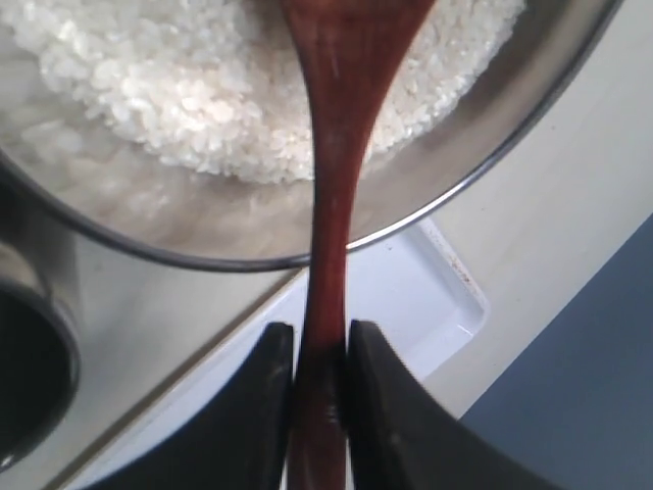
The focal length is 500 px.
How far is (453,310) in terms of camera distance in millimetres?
330

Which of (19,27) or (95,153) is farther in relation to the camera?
(95,153)

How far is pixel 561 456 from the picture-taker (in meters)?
0.457

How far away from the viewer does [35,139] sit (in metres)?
0.098

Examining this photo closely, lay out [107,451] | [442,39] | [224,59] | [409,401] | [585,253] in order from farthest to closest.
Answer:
[585,253] → [107,451] → [442,39] → [224,59] → [409,401]

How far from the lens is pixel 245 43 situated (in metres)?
0.103

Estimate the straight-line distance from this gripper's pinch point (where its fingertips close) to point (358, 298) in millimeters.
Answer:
145

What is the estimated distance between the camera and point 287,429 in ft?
0.322

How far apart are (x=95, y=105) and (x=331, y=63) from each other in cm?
4.8

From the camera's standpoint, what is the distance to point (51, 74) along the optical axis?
9.3 cm

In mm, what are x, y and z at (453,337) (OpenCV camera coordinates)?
(89, 78, 349)

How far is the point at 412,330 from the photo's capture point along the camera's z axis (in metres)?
0.320

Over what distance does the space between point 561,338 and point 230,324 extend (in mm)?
350

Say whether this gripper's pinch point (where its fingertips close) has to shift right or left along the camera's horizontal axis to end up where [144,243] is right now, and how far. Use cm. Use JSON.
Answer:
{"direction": "left", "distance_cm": 3.2}

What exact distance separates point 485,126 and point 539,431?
43.2cm

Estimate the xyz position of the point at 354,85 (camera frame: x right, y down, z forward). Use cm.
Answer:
(0.5, -2.5, 9.1)

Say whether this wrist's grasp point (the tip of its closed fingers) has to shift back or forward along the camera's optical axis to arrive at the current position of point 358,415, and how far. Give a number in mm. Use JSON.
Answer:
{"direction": "back", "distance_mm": 25}

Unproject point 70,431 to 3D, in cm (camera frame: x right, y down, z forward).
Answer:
(-11.0, 8.9, 21.9)

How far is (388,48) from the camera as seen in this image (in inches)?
3.57

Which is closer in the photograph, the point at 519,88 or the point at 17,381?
the point at 17,381

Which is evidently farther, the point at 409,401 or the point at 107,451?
the point at 107,451

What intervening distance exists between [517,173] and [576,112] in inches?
1.60

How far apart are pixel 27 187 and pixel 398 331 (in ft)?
0.863

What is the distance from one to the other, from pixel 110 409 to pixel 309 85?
19.2 centimetres

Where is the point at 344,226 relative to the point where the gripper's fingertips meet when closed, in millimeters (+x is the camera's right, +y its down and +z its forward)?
(4, -32, -23)

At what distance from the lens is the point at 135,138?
10.7 centimetres

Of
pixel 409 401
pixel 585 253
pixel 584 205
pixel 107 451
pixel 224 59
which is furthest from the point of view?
pixel 585 253
